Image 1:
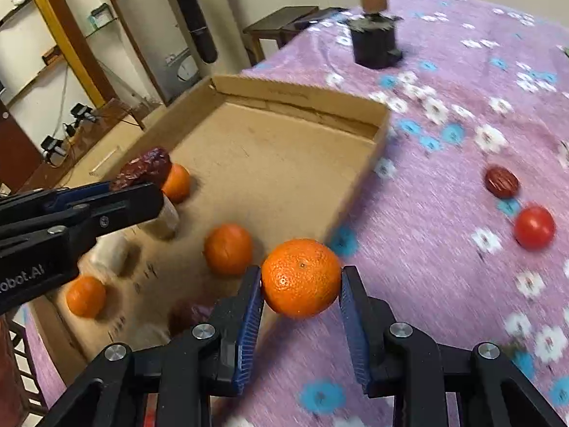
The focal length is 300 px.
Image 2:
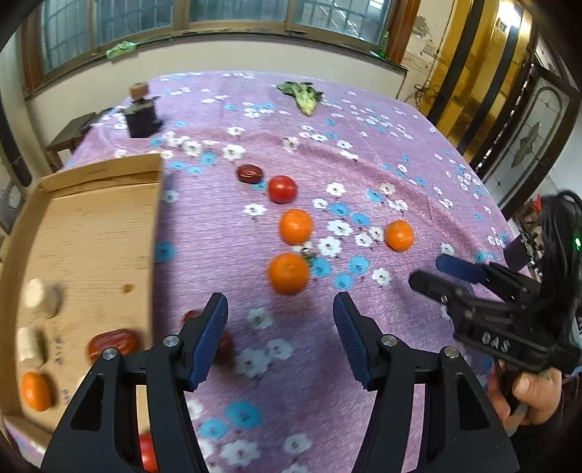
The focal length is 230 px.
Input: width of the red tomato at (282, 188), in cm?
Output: 3.1 centimetres
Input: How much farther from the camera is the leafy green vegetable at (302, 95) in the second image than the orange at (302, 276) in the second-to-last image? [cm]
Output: 29.6 centimetres
